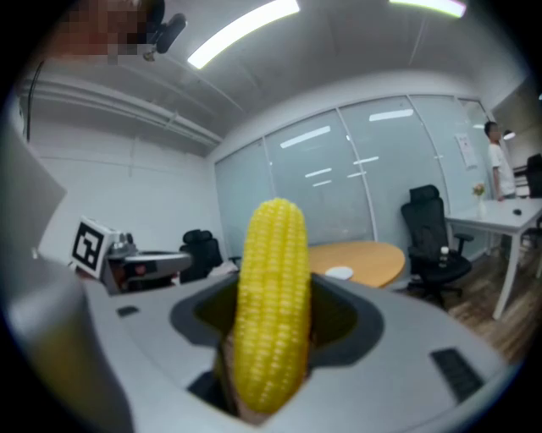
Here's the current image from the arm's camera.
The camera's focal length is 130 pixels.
Input: Estimate the distance that separates the pale plate @ 340,273 and the surface at 328,206. Answer in centimeters. Return JSON.
Output: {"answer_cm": 90}
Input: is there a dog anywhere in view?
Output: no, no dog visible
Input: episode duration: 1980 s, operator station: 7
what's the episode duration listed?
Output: The episode duration is 1980 s.
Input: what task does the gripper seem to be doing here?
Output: holding or moving a corn cob
Input: How far is the pale plate @ 340,273 from me, looking through this camera in centimeters? Return JSON.
Output: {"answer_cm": 62}
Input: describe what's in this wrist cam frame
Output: A fisheye view of an office with a yellow corn cob in front of a grey gripper, with a round wooden table, black office chairs, frosted glass panels and a person standing at the right.
